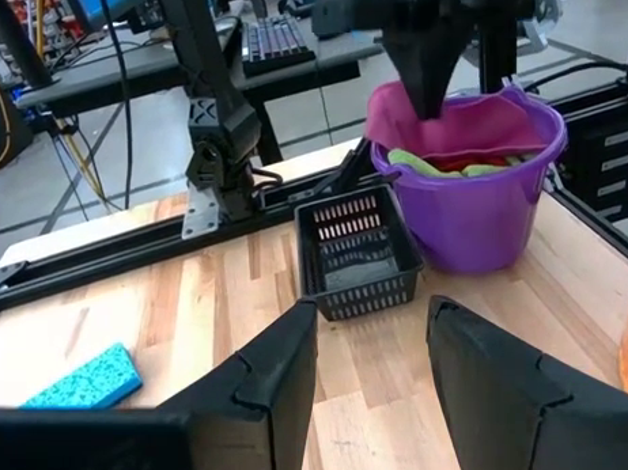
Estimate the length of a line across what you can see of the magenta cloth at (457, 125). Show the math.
Physical size ~ 15.6 cm
Opposite edges: (368, 114), (541, 137)
Apparent size = sqrt((541 - 368)**2 + (137 - 114)**2) = 175 px
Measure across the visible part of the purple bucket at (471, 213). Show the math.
Physical size ~ 13.8 cm
Opposite edges: (405, 219), (558, 156)
Apparent size = sqrt((558 - 405)**2 + (219 - 156)**2) = 165 px
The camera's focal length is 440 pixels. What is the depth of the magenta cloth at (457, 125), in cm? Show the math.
Distance from the camera = focal length * physical size / apparent size = 440 * 15.6 / 175 = 39.2 cm
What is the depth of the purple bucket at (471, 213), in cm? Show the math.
Distance from the camera = focal length * physical size / apparent size = 440 * 13.8 / 165 = 36.8 cm
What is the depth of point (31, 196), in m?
3.07
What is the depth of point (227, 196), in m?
0.56
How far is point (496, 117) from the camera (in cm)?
42.0
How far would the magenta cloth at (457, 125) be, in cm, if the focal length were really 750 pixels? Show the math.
Distance from the camera = focal length * physical size / apparent size = 750 * 15.6 / 175 = 66.9 cm
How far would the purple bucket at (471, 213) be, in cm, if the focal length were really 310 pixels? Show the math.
Distance from the camera = focal length * physical size / apparent size = 310 * 13.8 / 165 = 25.9 cm
